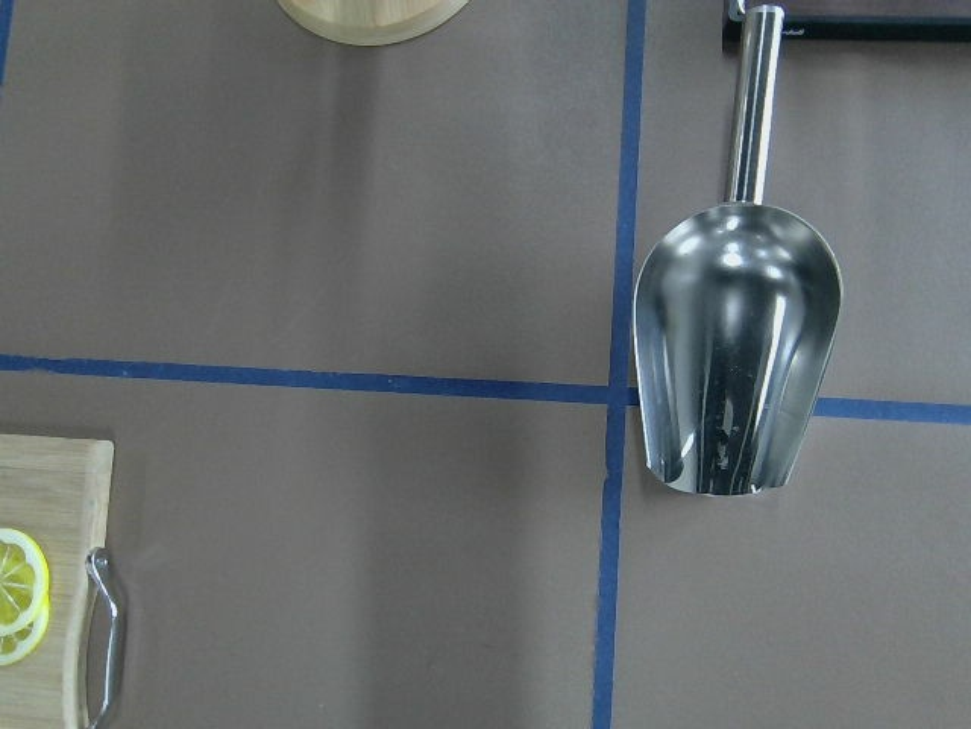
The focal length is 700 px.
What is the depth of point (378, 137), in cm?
41.2
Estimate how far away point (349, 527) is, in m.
0.393
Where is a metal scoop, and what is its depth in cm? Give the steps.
Pixel: (739, 289)
Opposite edges: (667, 235), (838, 271)
Apparent size = √((838 - 667)² + (271 - 235)²) = 175 px
Actual size ≈ 8.1 cm
Depth = focal length × actual size / apparent size = 700 × 8.1 / 175 = 32.4 cm
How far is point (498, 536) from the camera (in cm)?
38.3
